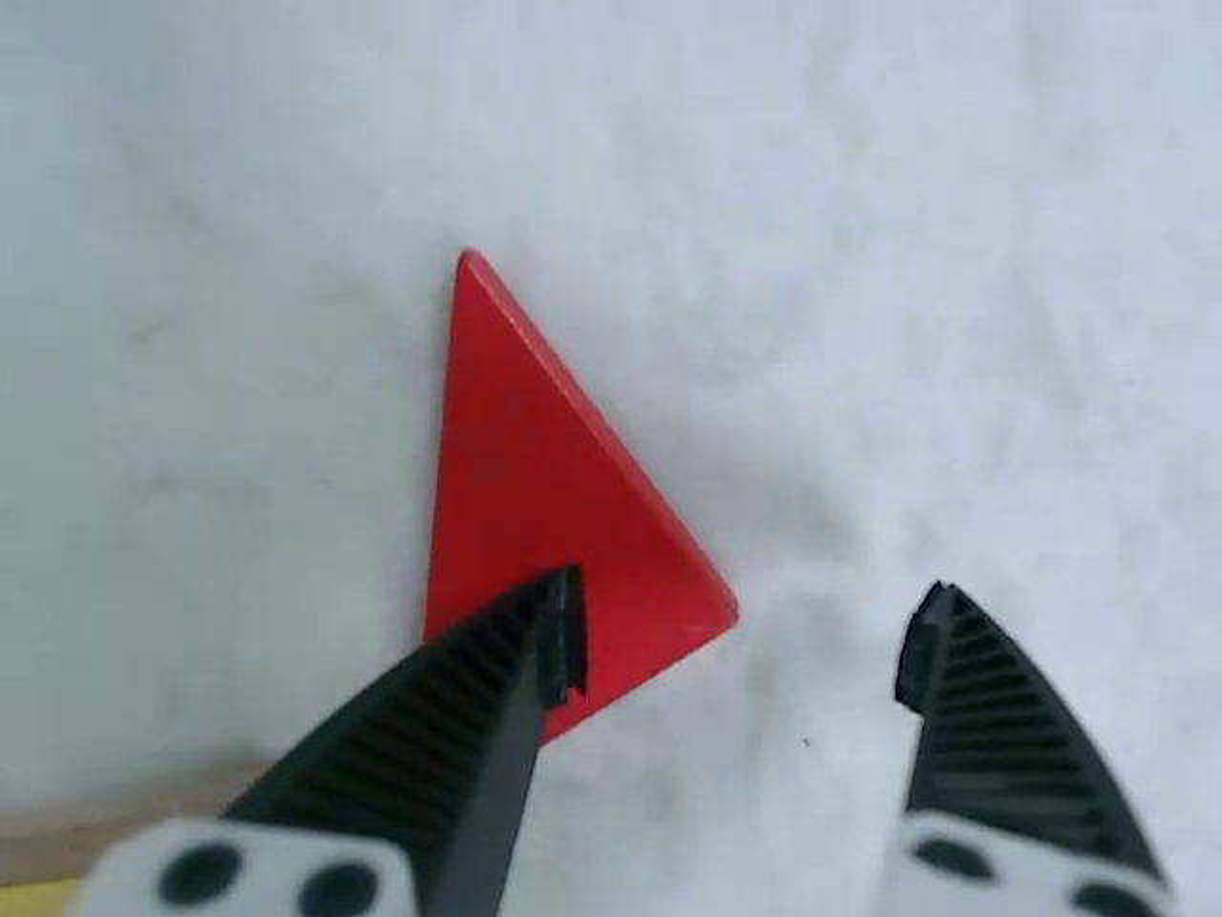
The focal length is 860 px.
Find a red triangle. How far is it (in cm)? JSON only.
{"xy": [541, 488], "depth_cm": 13.3}
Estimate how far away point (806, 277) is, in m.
0.129
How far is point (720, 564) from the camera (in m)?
0.144
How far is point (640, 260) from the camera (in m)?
0.130
